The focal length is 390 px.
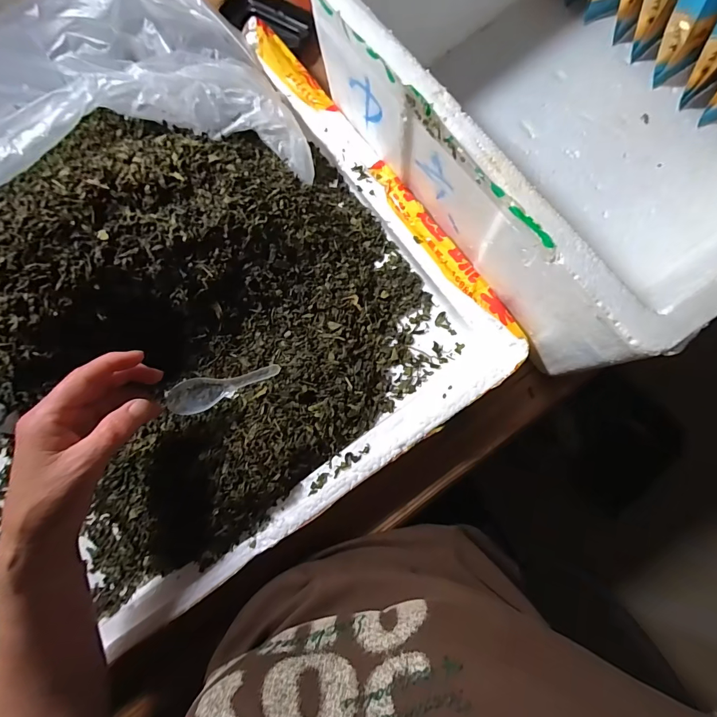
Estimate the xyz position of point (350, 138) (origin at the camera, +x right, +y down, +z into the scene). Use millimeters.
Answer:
(-8, -222, 398)

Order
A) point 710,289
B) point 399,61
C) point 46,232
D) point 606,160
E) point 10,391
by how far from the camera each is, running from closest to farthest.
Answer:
point 710,289, point 399,61, point 46,232, point 10,391, point 606,160

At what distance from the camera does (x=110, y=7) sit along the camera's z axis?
0.39m

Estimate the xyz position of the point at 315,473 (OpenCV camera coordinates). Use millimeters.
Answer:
(-39, 106, 363)

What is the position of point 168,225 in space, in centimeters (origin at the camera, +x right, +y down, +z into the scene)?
(-16.0, -11.3, 33.3)

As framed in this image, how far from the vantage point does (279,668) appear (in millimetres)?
244

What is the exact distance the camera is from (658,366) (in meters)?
0.66

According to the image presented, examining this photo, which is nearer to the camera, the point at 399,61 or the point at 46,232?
the point at 399,61

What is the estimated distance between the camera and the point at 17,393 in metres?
0.36

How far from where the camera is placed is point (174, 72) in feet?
1.16

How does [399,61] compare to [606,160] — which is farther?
[606,160]

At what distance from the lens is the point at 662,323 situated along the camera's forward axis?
9.31 inches

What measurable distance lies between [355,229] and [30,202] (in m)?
0.27

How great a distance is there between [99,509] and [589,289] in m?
0.47

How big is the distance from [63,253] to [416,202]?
0.30 meters

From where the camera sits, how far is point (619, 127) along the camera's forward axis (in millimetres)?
400

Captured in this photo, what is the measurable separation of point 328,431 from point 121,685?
310mm

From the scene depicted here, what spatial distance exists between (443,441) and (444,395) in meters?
0.07

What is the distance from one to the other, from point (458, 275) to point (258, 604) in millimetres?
350

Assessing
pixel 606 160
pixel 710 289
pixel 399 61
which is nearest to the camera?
pixel 710 289

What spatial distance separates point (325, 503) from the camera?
34.8cm

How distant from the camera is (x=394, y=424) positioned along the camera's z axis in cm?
36.2

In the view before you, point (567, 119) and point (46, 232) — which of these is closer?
point (46, 232)
